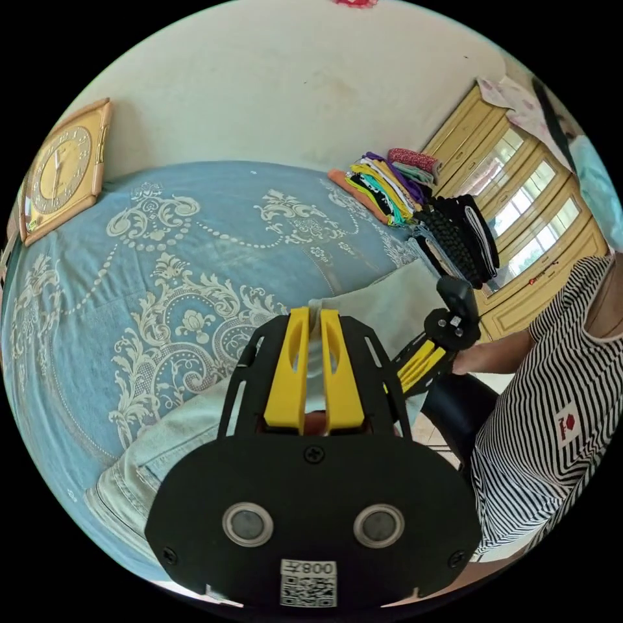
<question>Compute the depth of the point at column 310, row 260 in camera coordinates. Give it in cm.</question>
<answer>40.7</answer>
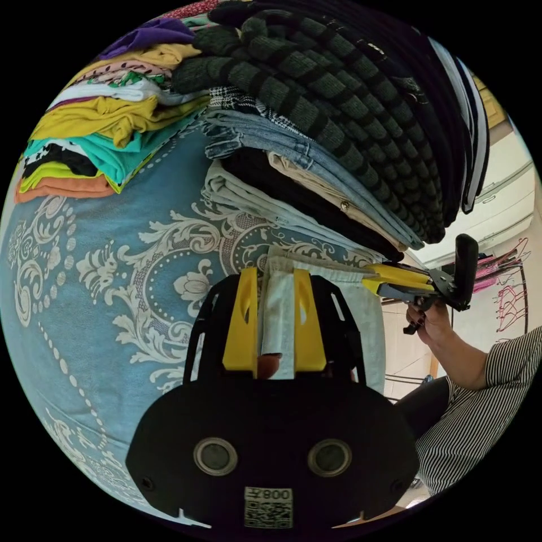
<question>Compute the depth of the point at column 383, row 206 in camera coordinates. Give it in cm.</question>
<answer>15.6</answer>
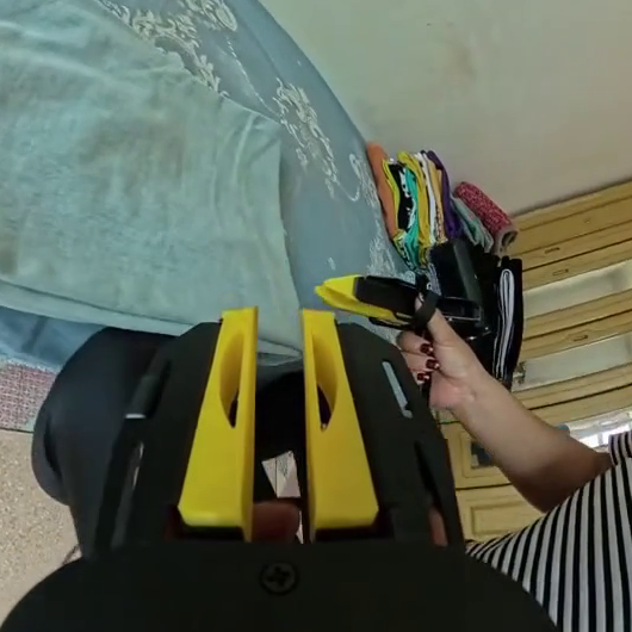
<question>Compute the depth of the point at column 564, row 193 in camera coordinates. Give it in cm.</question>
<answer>158.2</answer>
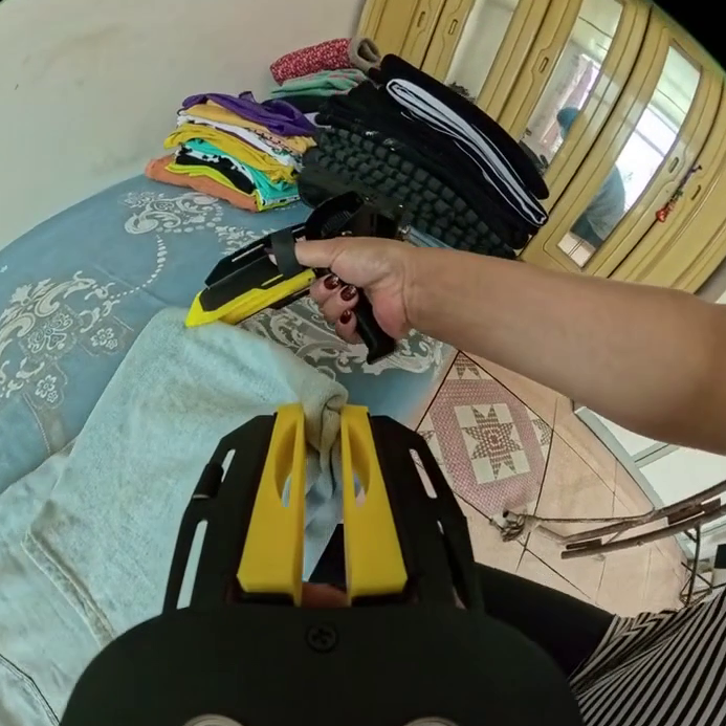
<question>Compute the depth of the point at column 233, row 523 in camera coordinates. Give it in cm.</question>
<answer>6.3</answer>
